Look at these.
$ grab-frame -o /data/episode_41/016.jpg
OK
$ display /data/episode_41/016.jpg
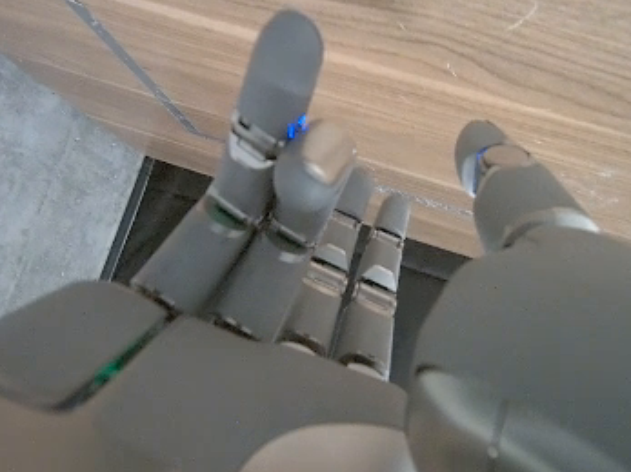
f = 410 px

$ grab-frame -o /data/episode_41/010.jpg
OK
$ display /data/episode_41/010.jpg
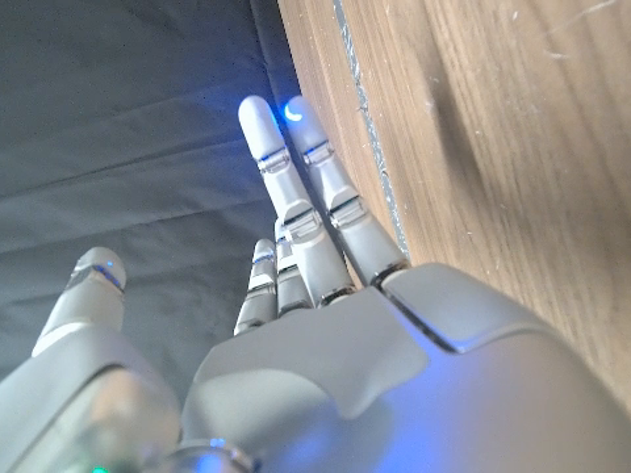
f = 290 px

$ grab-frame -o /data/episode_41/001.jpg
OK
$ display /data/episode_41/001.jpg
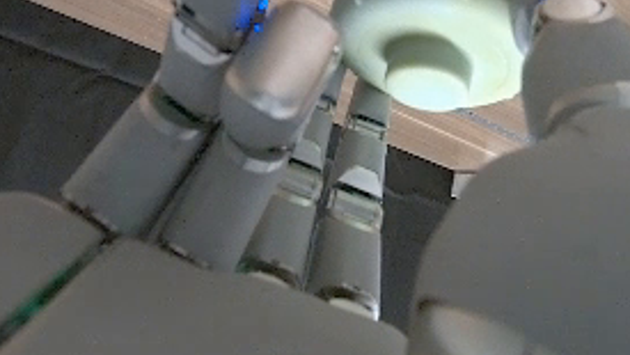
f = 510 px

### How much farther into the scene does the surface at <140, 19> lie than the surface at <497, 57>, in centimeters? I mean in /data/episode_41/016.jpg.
Approximately 9.7 cm.

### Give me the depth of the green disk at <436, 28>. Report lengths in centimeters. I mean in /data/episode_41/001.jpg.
It's about 12.8 cm away.

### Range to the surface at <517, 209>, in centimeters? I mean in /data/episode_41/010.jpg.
Its depth is about 14.2 cm.

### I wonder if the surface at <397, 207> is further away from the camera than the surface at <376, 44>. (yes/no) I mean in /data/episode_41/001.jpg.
Yes

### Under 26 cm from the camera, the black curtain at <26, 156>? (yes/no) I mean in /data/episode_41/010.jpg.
No

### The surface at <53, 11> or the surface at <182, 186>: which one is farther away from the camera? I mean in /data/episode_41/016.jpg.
That would be the surface at <182, 186>.

